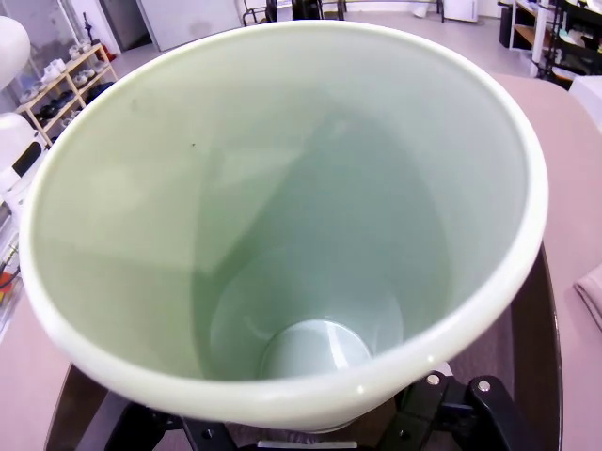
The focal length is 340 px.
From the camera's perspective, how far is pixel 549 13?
1482 millimetres

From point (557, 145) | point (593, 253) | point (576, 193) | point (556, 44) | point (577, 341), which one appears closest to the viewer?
point (577, 341)

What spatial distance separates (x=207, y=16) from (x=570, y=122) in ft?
12.675

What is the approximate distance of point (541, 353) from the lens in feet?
0.481

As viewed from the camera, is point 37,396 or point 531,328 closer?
point 531,328

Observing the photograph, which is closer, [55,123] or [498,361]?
[498,361]

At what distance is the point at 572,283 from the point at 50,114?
3032mm

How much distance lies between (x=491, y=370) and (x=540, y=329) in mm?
38

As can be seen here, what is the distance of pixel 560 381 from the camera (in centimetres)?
13.2

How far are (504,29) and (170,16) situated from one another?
3.391 m

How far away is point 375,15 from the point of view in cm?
295.2

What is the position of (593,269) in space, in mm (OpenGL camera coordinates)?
(199, -25, -175)

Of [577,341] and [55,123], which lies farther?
[55,123]

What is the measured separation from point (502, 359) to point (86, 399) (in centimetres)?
25.7

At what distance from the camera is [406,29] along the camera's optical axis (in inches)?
103.42

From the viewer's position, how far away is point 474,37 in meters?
2.408

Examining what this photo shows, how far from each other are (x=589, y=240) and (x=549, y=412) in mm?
136

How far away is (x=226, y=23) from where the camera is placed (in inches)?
125.23

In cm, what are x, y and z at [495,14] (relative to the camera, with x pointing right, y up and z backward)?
(196.6, 227.3, -262.4)

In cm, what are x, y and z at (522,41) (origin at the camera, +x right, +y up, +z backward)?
(179.2, 158.7, -209.3)

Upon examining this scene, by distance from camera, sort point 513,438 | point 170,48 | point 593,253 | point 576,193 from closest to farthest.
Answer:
1. point 513,438
2. point 593,253
3. point 576,193
4. point 170,48

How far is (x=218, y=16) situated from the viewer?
3110 millimetres

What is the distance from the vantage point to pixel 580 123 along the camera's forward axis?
0.871 ft
